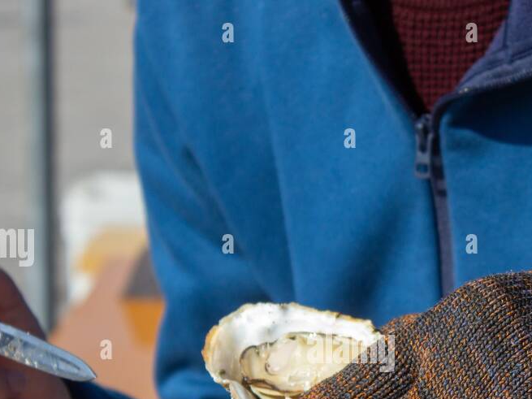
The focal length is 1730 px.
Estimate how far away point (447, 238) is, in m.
1.047
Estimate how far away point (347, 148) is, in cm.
105.6
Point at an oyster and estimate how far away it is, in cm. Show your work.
Pixel: (279, 357)
Edges: (216, 380), (370, 322)
Apparent size = sqrt((370 - 216)^2 + (380 - 322)^2) = 165 px
Real size ≈ 9.4 cm
Depth = focal length * real size / apparent size = 1730 * 9.4 / 165 = 98.6 cm
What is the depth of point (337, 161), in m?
1.061
